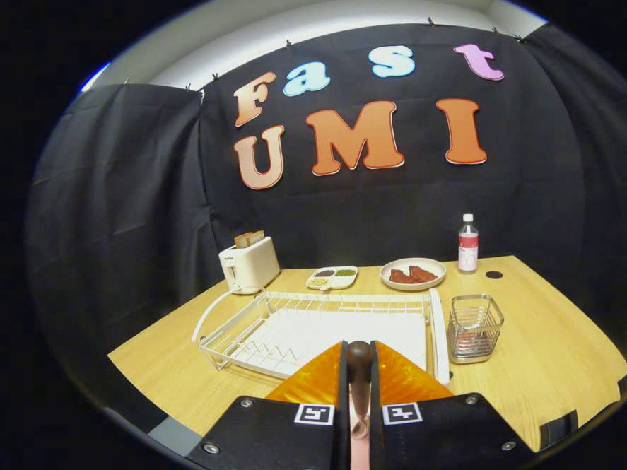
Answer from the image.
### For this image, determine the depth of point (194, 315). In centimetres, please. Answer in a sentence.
Seen from the camera, point (194, 315) lies at a depth of 58.1 cm.

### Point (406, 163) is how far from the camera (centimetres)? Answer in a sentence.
The distance between the lens and point (406, 163) is 70.0 cm.

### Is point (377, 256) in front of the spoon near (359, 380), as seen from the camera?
no

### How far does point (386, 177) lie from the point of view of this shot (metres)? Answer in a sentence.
Point (386, 177) sits 0.740 m from the camera.

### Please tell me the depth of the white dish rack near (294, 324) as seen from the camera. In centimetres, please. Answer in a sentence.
From where the picture was taken, the white dish rack near (294, 324) is about 45.6 cm away.

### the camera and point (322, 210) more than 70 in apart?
no

